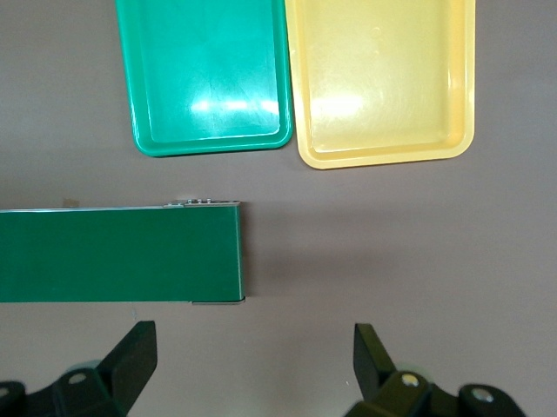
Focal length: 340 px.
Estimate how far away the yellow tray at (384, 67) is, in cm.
50.2
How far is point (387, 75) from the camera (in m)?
0.52
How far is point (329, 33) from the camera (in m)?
0.51
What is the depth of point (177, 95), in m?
0.54
